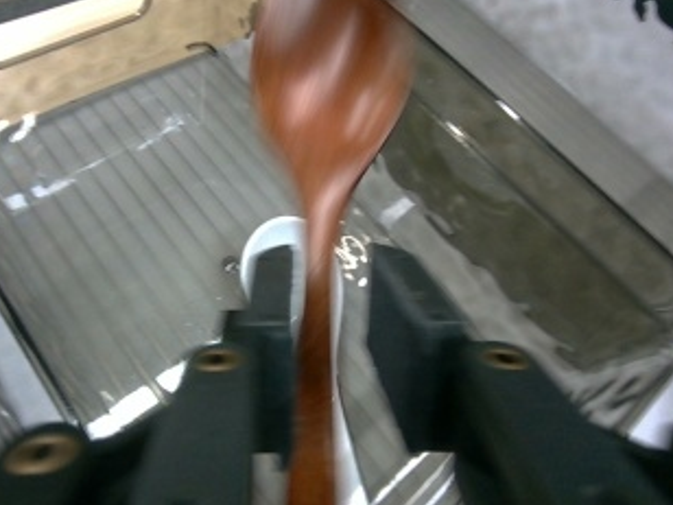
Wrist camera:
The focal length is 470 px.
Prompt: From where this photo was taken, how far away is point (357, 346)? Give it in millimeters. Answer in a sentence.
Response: Looking through the camera, point (357, 346) is about 210 millimeters away.

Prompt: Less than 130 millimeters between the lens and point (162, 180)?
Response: No

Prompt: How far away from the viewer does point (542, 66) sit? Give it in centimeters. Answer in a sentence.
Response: Point (542, 66) has a depth from the camera of 32.5 centimeters.

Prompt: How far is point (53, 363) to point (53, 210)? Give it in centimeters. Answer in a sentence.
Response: Taking depth into account, point (53, 363) and point (53, 210) are 7.2 centimeters apart.

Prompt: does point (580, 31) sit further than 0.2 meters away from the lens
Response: Yes

